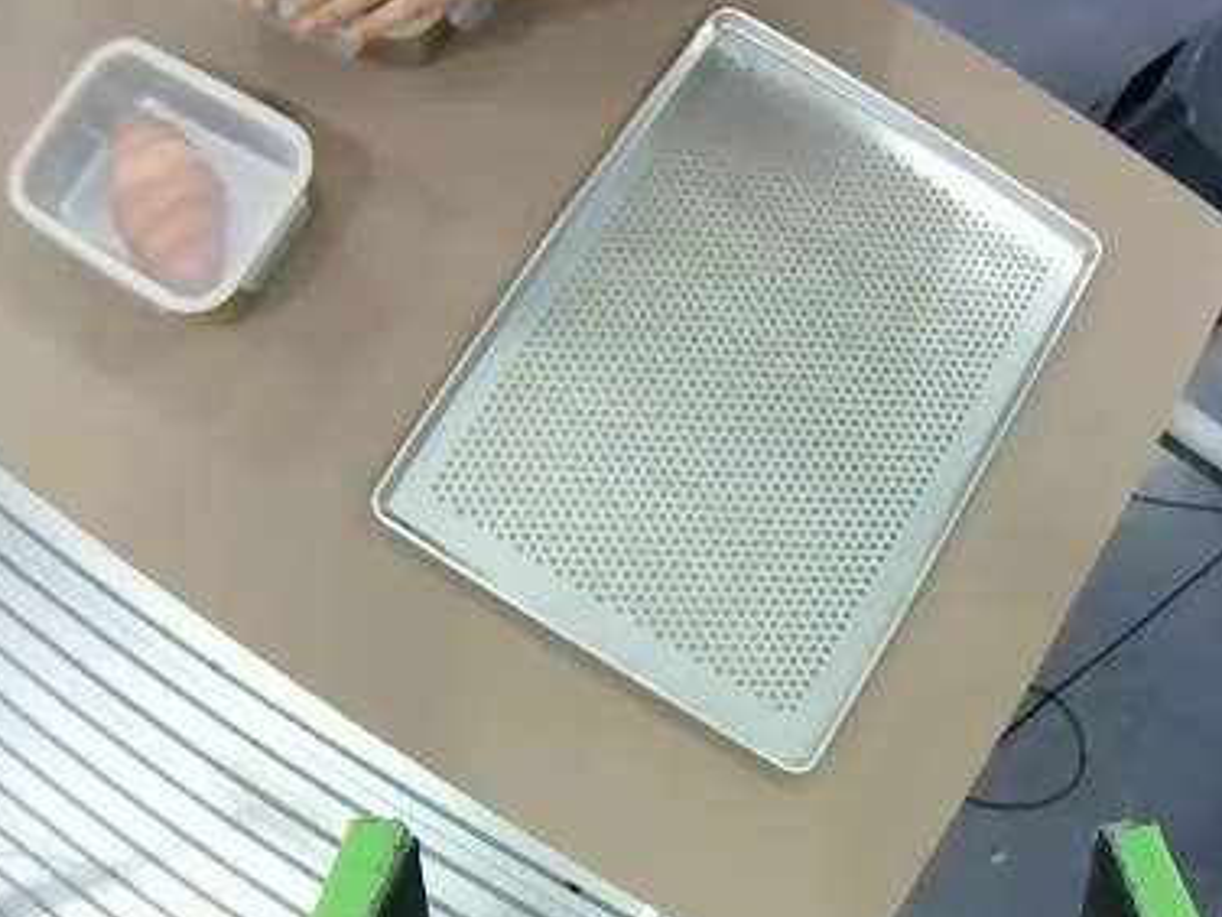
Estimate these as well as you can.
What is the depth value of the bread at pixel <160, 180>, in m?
Roughly 0.672 m from the viewpoint.
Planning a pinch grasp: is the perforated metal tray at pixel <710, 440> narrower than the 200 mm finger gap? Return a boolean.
False
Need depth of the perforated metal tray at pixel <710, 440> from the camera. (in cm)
Estimated at 71.4 cm.
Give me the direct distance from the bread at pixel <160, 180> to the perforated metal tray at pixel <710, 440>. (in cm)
~39.7 cm
